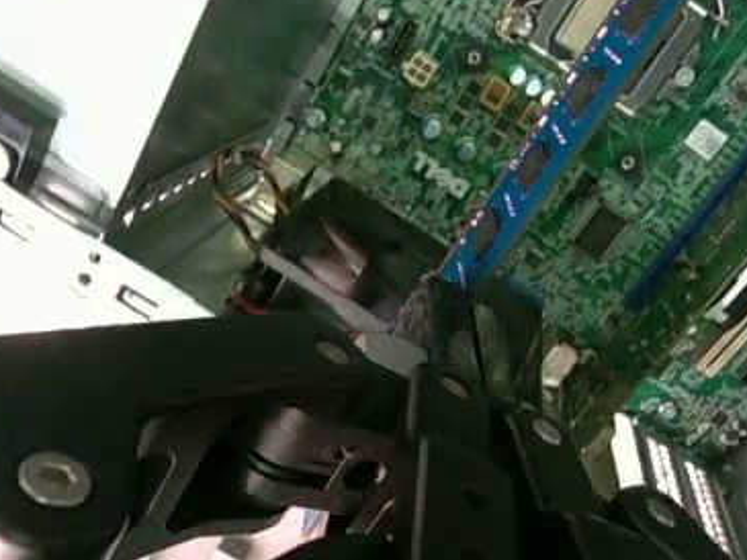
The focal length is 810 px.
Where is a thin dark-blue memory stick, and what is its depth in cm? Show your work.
Pixel: (651, 3)
Edge pixels: (559, 95), (599, 124)
Size in pixels = sqrt((599 - 559)^2 + (124 - 95)^2) = 49 px
Physical size: about 1.0 cm
Distance from the camera = focal length * physical size / size in pixels = 810 * 1.0 / 49 = 16.5 cm
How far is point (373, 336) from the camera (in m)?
0.137
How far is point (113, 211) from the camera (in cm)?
22.2
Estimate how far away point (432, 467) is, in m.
0.095
